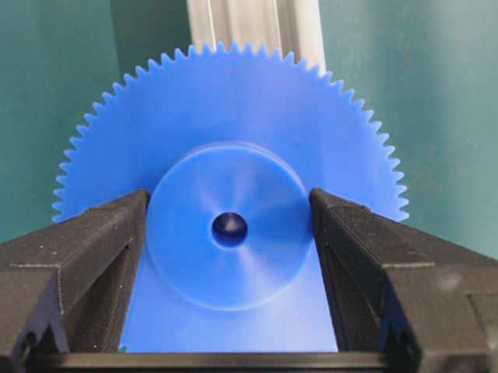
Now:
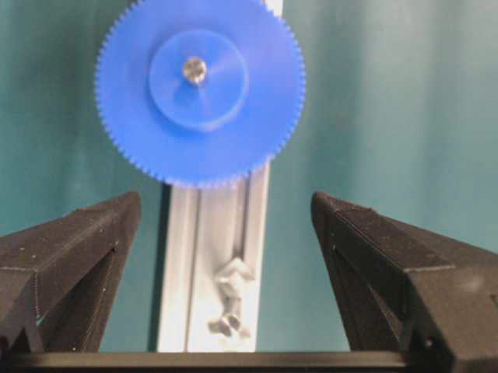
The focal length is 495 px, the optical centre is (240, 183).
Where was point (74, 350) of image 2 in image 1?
on the gripper
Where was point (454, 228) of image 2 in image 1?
out of view
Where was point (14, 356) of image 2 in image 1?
on the gripper
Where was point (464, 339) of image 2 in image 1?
on the gripper
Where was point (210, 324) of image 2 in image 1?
out of view
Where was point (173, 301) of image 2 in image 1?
out of view
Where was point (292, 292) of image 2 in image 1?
out of view
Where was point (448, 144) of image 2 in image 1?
out of view
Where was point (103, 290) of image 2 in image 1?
on the gripper
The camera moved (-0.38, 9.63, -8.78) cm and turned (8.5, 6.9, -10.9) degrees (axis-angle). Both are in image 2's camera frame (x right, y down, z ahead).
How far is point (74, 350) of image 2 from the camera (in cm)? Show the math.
In image 1: it moves with the camera, so can't triangulate
Depth ~ 12.2 cm
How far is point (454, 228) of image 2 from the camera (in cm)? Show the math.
In image 1: out of view, so can't triangulate
Depth ~ 34.0 cm
